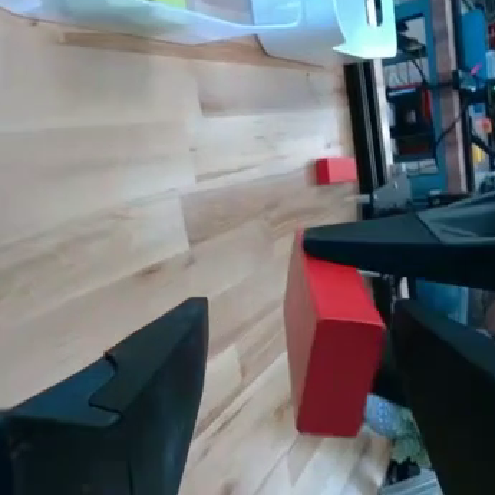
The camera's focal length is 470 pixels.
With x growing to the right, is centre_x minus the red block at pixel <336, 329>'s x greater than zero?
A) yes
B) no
B)
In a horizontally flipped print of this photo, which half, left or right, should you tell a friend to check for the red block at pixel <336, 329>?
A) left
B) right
A)
